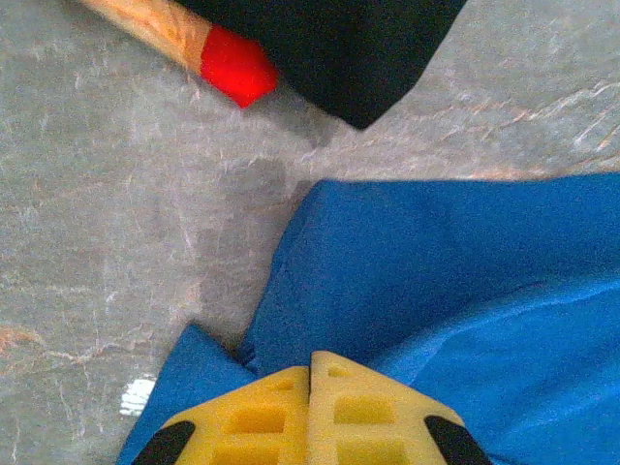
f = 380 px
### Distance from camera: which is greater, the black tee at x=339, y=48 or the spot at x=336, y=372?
The black tee at x=339, y=48 lies farther out.

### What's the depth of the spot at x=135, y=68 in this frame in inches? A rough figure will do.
Roughly 6 in.

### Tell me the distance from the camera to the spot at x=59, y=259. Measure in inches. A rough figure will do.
7 in, roughly.

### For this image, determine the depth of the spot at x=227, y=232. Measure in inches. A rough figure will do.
It's 7 in away.

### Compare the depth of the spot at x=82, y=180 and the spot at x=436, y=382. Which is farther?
Farther: the spot at x=436, y=382

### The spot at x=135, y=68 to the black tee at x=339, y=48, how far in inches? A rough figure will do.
I get 4 in.

